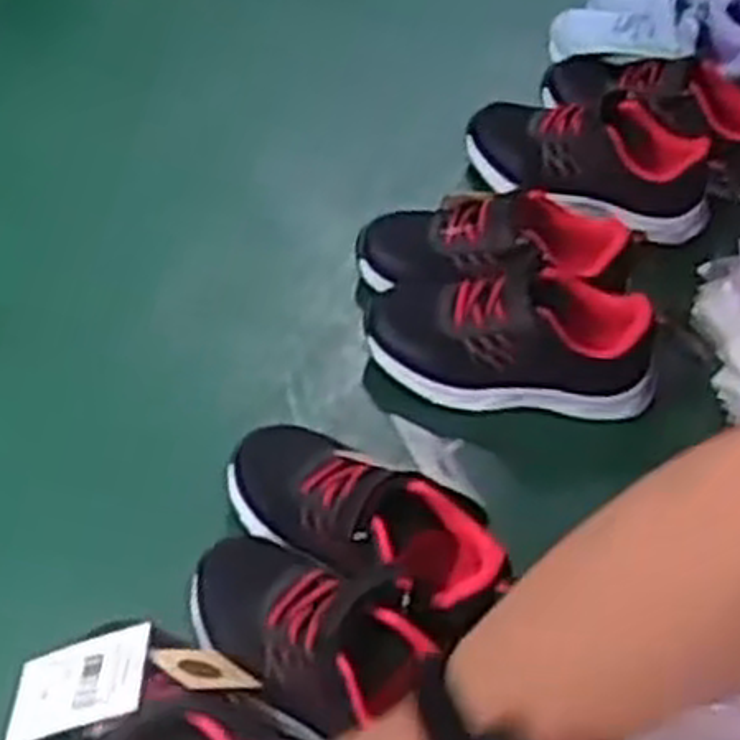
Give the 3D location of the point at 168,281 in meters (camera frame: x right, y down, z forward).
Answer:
(-0.147, -0.066, 0.899)

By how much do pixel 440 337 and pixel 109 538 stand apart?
0.847 feet

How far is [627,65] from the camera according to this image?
0.922 metres

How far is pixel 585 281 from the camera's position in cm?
79.5

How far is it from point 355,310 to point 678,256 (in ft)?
0.795

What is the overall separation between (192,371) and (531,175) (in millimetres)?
282

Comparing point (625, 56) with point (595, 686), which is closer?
point (595, 686)

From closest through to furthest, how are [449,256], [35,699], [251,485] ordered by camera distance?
1. [35,699]
2. [251,485]
3. [449,256]

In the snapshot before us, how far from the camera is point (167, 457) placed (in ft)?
2.787

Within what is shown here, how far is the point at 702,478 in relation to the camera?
38.7 centimetres

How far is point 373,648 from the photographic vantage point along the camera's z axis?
2.083ft

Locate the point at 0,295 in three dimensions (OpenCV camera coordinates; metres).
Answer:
(-0.265, -0.054, 0.882)

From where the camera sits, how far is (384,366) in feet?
2.585

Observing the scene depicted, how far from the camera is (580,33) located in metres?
0.984

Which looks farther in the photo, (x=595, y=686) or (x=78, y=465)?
(x=78, y=465)

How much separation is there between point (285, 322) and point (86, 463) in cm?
16.8

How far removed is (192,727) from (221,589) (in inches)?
3.89

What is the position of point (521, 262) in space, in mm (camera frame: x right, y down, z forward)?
(96, -68, 781)

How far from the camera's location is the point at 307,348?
2.681 feet

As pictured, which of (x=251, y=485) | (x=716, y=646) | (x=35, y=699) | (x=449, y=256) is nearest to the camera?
(x=716, y=646)

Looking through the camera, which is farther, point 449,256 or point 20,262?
point 20,262

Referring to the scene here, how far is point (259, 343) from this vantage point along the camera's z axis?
880 mm

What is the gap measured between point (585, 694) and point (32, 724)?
33.1 cm
